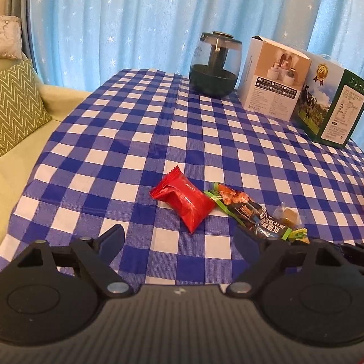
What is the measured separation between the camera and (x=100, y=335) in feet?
0.128

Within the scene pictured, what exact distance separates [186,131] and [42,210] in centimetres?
25.4

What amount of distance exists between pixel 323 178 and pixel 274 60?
0.283 m

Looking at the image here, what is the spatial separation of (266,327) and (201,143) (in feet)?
1.003

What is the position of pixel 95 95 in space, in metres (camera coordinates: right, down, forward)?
(-0.190, -0.189, 0.405)

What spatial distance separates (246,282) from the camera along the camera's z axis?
0.205 feet

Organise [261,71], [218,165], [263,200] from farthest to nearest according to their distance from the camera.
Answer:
[261,71] → [218,165] → [263,200]

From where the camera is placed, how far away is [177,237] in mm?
212

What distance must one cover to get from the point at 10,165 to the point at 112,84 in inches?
23.12

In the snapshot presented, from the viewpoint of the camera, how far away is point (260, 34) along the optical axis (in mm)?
605

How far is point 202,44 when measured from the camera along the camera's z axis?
1.399 feet

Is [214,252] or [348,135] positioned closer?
[214,252]

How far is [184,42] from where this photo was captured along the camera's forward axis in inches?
26.04

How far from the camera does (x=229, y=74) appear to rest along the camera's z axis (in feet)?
1.565

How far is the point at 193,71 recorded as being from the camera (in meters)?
0.472

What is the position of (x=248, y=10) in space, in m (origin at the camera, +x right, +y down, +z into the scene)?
(0.249, -0.634, 0.551)

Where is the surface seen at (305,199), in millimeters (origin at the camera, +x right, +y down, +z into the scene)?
(195, 28, 286)

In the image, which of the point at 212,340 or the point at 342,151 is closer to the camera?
the point at 212,340

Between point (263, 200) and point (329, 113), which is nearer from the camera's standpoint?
point (263, 200)

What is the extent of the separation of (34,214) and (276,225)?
27.9 cm

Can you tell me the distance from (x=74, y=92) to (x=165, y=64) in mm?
458

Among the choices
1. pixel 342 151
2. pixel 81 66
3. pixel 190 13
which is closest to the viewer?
pixel 342 151

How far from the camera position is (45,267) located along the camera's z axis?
0.062 metres
